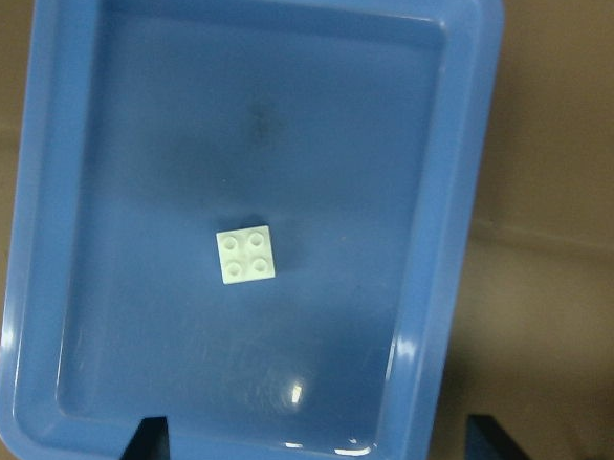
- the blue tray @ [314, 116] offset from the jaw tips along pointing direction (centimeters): 17.5
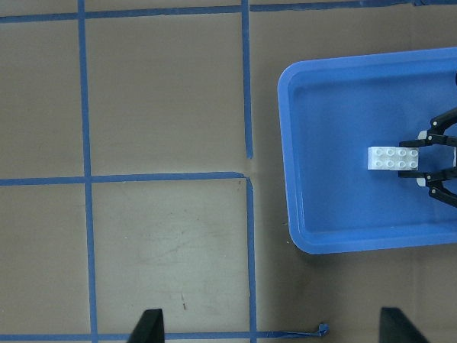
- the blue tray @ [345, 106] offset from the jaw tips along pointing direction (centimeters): 36.6
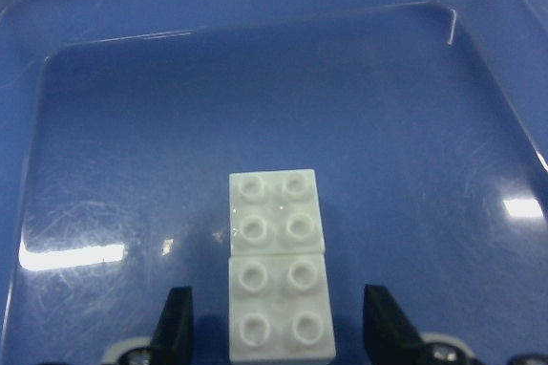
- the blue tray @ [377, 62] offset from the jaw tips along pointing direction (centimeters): 6.7
